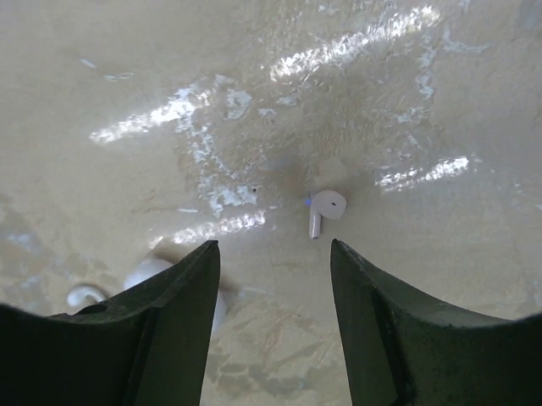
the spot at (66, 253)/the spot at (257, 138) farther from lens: the spot at (66, 253)
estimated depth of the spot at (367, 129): 0.172 m
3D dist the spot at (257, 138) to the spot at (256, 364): 0.160 m
